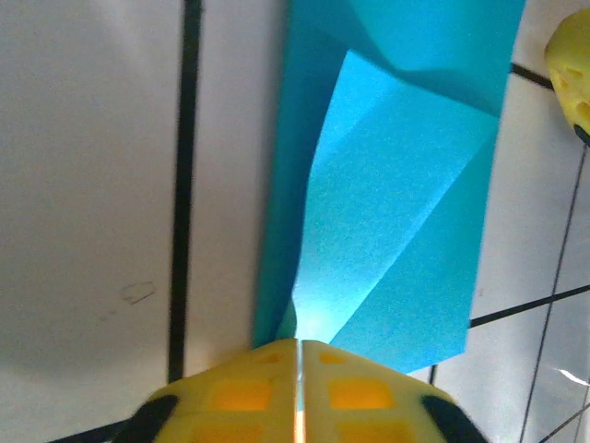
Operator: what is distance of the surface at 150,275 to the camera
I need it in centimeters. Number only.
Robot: 7.4
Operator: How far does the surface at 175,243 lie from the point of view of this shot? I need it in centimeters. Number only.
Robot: 7.5
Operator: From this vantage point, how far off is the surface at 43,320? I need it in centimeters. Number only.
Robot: 6.5
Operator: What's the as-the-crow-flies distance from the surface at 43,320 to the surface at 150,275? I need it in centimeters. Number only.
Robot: 2.0
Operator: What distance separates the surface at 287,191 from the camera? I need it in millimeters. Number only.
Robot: 87
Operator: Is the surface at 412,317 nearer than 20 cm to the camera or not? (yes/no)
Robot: yes
